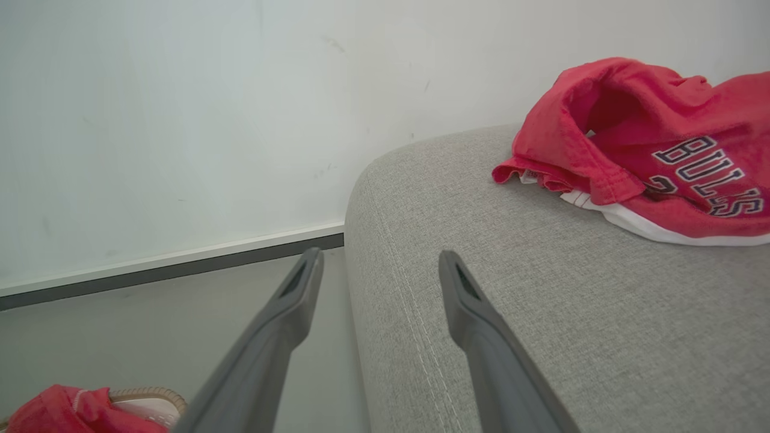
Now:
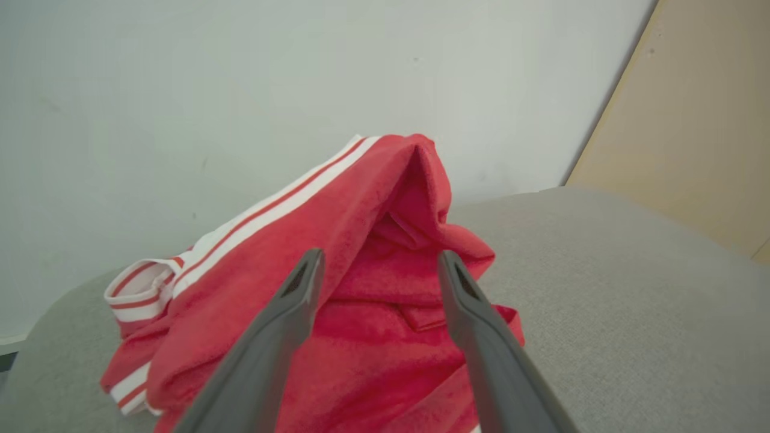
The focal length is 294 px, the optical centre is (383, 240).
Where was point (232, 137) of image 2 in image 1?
[432, 44]
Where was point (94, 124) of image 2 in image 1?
[335, 42]
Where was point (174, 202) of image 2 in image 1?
[383, 112]
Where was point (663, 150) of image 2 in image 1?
out of view
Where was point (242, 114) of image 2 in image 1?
[442, 20]
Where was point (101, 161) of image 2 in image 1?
[338, 76]
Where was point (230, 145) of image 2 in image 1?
[429, 53]
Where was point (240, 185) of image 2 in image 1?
[433, 93]
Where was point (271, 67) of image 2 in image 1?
out of view
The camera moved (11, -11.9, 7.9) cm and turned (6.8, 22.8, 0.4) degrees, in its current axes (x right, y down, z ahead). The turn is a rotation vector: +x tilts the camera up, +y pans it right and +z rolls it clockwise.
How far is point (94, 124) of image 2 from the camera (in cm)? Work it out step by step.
Match in image 1: (335, 42)
Lens distortion: too large to triangulate
Depth ≈ 36.4 cm
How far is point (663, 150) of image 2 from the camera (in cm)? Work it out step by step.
Match in image 1: out of view, so can't triangulate
Depth ≈ 71.7 cm
